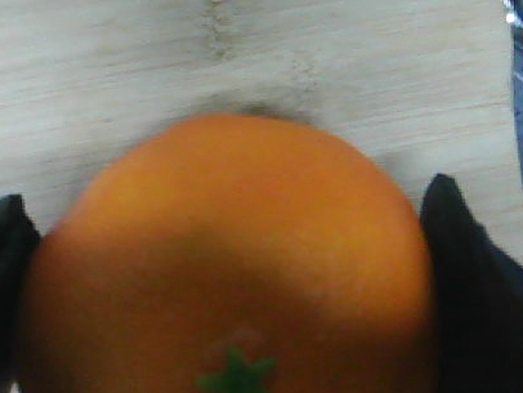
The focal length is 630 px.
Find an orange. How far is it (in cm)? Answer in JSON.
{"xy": [229, 297], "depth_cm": 8.8}
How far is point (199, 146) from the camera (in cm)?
10.5
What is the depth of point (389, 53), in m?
0.153
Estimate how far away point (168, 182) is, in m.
0.098
